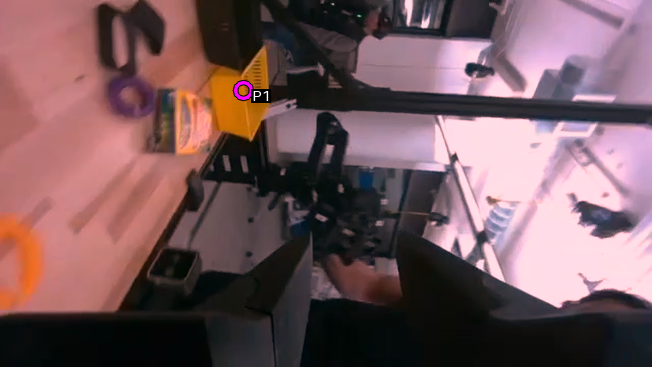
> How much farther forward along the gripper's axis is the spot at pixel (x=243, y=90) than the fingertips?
42 centimeters
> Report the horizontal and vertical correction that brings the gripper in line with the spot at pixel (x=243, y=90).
left by 14 centimeters / up by 2 centimeters
